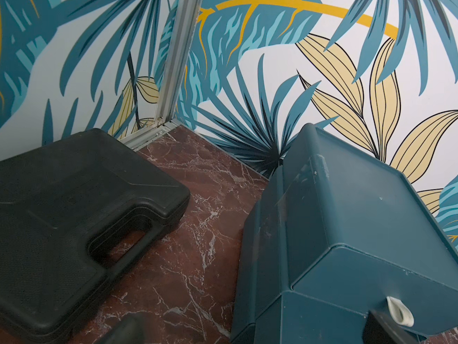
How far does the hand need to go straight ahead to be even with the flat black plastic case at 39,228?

It's 5.4 in.

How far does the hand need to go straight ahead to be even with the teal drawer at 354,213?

It's 4.9 in.

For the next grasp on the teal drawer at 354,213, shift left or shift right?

The answer is right.

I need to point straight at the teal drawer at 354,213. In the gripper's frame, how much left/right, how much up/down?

You'd move 3.7 in right and 1.1 in down.

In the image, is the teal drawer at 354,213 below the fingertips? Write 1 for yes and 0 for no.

0.

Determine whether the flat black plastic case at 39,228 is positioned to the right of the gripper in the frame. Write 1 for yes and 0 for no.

0

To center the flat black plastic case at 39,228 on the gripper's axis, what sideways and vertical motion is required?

Move 8.7 in left and 2.1 in down.

